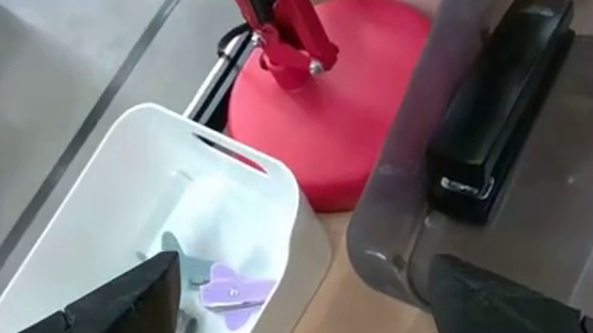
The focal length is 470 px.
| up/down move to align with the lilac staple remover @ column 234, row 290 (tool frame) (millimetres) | down: 79 |
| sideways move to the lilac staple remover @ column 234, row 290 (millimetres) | left: 27 |
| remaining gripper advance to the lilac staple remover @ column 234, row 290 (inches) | 5.1 |
